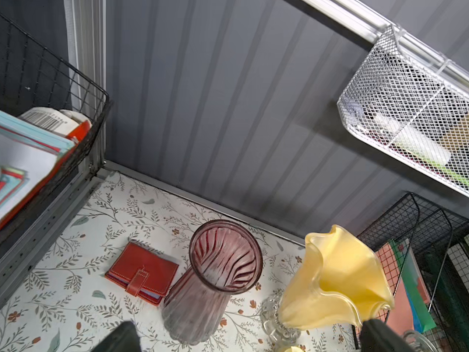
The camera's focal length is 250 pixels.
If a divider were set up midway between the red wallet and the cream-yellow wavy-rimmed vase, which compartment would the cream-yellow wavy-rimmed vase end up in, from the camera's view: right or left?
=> right
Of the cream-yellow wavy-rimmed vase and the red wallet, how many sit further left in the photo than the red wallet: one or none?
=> none
